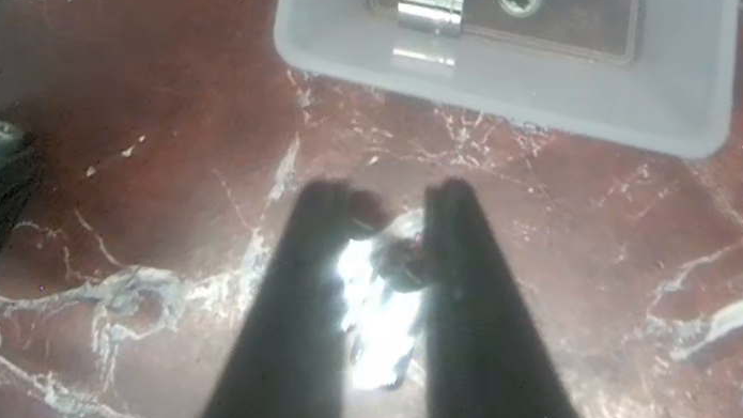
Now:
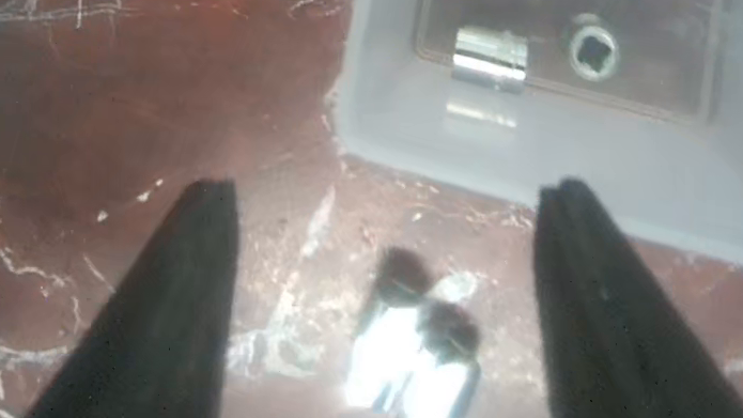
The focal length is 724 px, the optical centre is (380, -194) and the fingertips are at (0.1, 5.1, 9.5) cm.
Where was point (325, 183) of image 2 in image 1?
[291, 132]
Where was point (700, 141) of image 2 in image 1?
[625, 75]
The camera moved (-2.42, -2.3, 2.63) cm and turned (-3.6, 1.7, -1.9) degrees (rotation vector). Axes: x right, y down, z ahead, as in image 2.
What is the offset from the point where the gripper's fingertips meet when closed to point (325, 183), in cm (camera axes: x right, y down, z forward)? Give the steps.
Same point in image 1: (291, 132)
Lens distortion: small
With the camera's turn undone = (291, 132) rotated by (3.6, -1.7, 1.9) degrees = (262, 77)
Disparity in y = 77 - 183 = -106 px
Pixels from centre = 77 - (-194) = 271 px
Depth = (focal length * move down - pixels from centre * move ahead) / disparity = (724 * (-2.3) - 271 * 2.63) / (-106) = (-1665.2 - 712.73) / (-106) = -2377.93 / (-106) = 22.4 cm
Right of the camera ~ -1.7 cm
Down from the camera ~ 10.9 cm
From the fingertips = (right, down, depth) - fingertips = (-1.7, 10.9, 22.4) - (0.1, 5.1, 9.5) = (-1.8, 5.8, 12.9) cm
Between the fingers? no
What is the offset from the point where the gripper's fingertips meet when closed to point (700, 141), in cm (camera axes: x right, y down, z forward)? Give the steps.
Same point in image 1: (625, 75)
Lens distortion: small
With the camera's turn undone = (625, 75) rotated by (3.6, -1.7, 1.9) degrees = (588, 29)
Disparity in x = 588 - 700 = -112 px
Pixels from centre = 588 - 380 = 208 px
Depth = (focal length * move right - pixels from centre * move ahead) / disparity = (724 * (-2.42) - 208 * 2.63) / (-112) = (-1752.08 - 547.04) / (-112) = -2299.12 / (-112) = 20.5 cm
Right of the camera ~ 9.1 cm
Down from the camera ~ 8.9 cm
From the fingertips = (right, down, depth) - fingertips = (9.1, 8.9, 20.5) - (0.1, 5.1, 9.5) = (9.0, 3.8, 11.0) cm
Between the fingers? no
